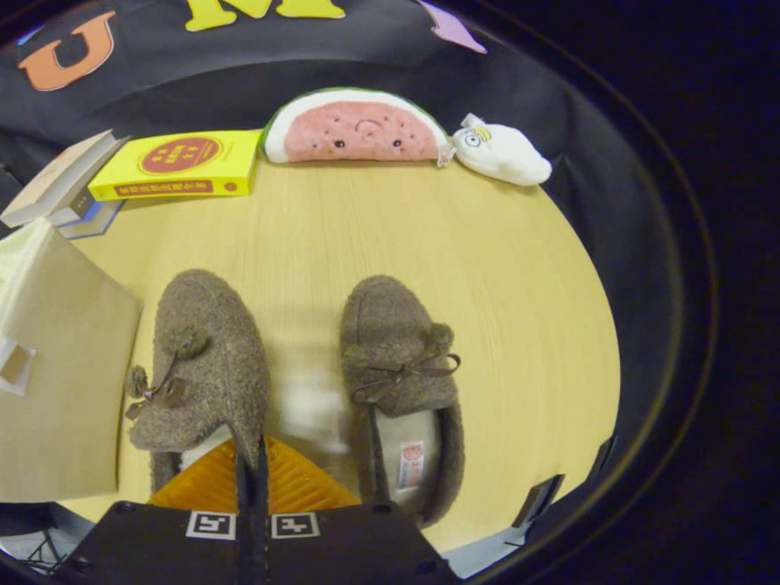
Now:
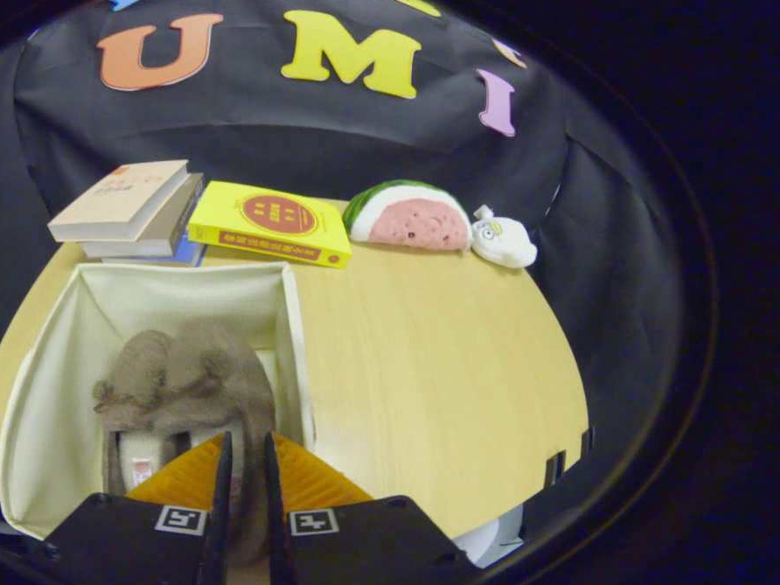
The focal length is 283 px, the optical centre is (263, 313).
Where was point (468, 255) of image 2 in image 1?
[450, 167]
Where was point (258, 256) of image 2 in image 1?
[162, 200]
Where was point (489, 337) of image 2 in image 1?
[462, 271]
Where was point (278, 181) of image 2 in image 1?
[223, 122]
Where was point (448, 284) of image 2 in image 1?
[404, 201]
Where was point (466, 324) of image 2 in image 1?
[421, 252]
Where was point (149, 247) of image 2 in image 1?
[63, 216]
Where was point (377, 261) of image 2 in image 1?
[301, 181]
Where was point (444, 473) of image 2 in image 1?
hidden
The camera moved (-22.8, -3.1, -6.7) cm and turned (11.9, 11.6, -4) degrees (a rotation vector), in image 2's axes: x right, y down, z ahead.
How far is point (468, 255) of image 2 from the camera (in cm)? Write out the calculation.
Match in image 1: (450, 167)
Lens distortion: too large to triangulate
Estimated depth ≈ 54.5 cm
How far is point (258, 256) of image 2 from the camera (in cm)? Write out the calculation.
Match in image 1: (162, 200)
Lens distortion: too large to triangulate
Estimated depth ≈ 47.0 cm
